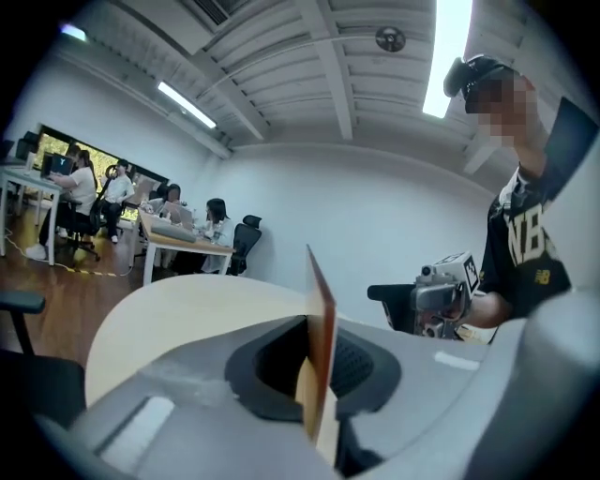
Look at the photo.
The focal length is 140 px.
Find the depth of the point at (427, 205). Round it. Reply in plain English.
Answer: In camera coordinates, the point at (427, 205) has a depth of 132 centimetres.
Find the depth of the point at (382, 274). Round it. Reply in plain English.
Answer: In camera coordinates, the point at (382, 274) has a depth of 142 centimetres.
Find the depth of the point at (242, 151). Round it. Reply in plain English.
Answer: In camera coordinates, the point at (242, 151) has a depth of 255 centimetres.
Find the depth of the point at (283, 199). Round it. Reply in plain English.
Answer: In camera coordinates, the point at (283, 199) has a depth of 199 centimetres.
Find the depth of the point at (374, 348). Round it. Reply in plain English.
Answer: In camera coordinates, the point at (374, 348) has a depth of 7 centimetres.
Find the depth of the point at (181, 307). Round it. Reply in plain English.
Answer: In camera coordinates, the point at (181, 307) has a depth of 31 centimetres.
